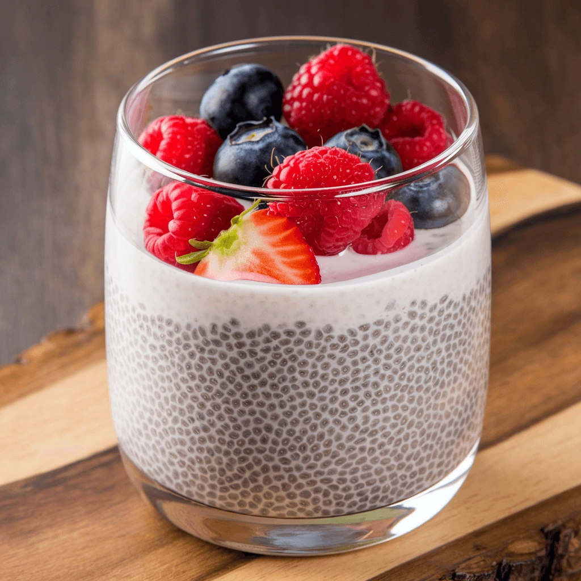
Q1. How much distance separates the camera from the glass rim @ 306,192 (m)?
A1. about 0.237 metres

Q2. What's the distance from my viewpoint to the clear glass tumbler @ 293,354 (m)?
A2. about 0.250 metres

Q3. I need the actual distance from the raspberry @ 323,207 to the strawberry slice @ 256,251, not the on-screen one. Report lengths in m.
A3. about 0.015 metres

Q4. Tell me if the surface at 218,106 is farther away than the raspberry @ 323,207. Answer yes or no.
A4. yes

